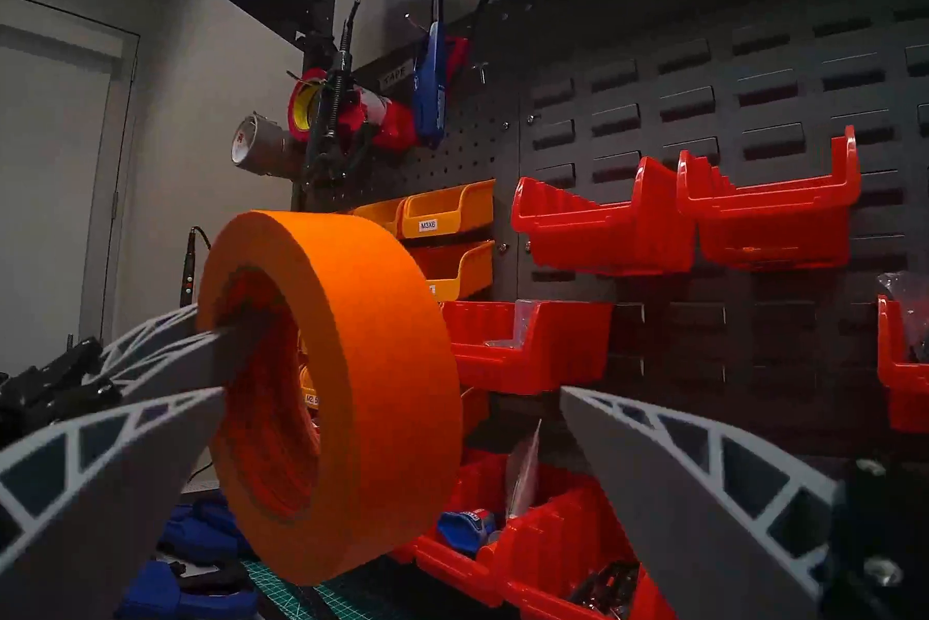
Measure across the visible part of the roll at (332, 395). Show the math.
Actual size ≈ 10.2 cm
Opposite edges: (313, 213), (351, 569)
Size in pixels = √((351 - 313)² + (569 - 213)²) = 358 px
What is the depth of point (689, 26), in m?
0.46
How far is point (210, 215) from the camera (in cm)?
151.9
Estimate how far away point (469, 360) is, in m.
0.41
